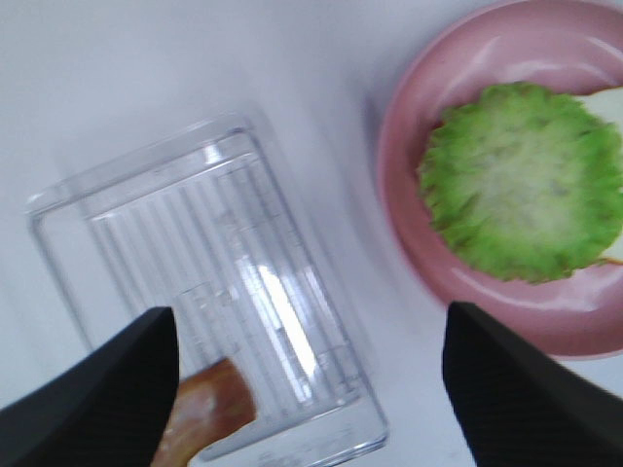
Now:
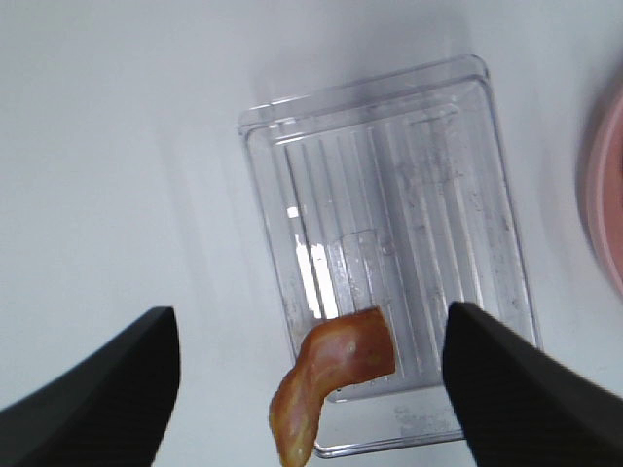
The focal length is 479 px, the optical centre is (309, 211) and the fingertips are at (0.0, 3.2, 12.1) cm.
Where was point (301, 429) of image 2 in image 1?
out of view
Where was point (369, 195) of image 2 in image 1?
[195, 250]
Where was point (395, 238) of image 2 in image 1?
[230, 287]
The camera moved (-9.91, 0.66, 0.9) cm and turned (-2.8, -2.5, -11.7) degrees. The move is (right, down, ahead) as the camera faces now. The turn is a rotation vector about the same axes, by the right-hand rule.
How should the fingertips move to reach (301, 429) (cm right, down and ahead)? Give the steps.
Same point in image 1: out of view, so can't triangulate
Estimated depth ≈ 24.5 cm
Right of the camera ≈ -0.4 cm
Down from the camera ≈ 11.0 cm
Offset = (right, down, depth) - fingertips = (-0.4, 11.0, 24.5) - (0.0, 3.2, 12.1) = (-0.4, 7.8, 12.4) cm
Between the fingers? no
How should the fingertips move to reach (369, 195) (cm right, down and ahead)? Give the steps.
Same point in image 1: (195, 250)
Lens distortion: small
With the camera's turn undone = (195, 250) rotated by (2.8, 2.5, 11.7) degrees = (214, 205)
Parallax in x = 214 - 369 = -155 px
Pixels from centre = 214 - 309 = -95 px
Depth = (focal length * move right - pixels from centre * move ahead) / parallax = (479 * (-9.91) - (-95) * 0.9) / (-155) = (-4746.89 - (-85.5)) / (-155) = -4661.39 / (-155) = 30.1 cm
Right of the camera = (x - centre x) * depth / focal length = (369 - 309) * 30.1 / 479 = 3.8 cm
Down from the camera = (y - centre y) * depth / focal length = (195 - 211) * 30.1 / 479 = -1.0 cm
Offset = (right, down, depth) - fingertips = (3.8, -1.0, 30.1) - (0.0, 3.2, 12.1) = (3.8, -4.2, 18.0) cm
Between the fingers? no
